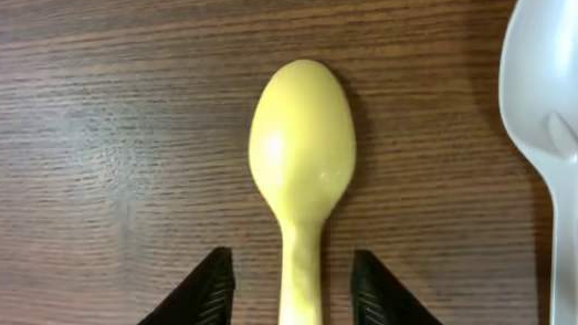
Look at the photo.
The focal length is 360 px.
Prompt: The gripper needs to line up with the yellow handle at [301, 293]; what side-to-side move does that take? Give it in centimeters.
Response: 0.3cm right

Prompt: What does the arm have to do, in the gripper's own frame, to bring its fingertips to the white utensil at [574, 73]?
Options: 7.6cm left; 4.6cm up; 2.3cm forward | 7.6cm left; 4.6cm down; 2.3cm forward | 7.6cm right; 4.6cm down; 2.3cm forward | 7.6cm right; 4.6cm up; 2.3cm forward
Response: 7.6cm right; 4.6cm up; 2.3cm forward

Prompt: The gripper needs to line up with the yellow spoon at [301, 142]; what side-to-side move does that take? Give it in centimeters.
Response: 0.3cm right

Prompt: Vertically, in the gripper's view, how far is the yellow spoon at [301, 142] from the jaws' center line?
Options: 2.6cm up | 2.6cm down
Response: 2.6cm up

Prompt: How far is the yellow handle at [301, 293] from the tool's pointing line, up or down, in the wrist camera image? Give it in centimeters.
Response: 1.9cm down

